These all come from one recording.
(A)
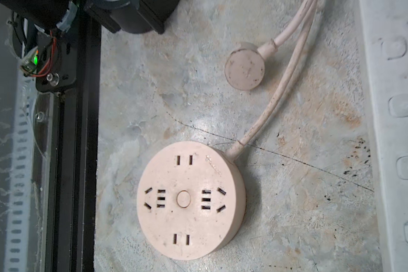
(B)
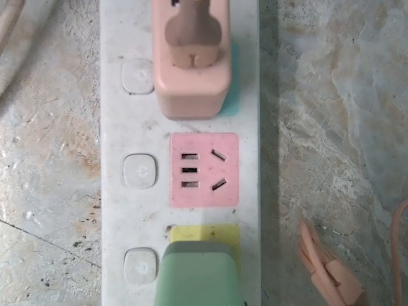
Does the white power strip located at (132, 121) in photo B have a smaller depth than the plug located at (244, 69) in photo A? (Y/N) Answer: Y
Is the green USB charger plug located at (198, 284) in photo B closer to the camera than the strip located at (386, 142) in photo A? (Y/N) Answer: Y
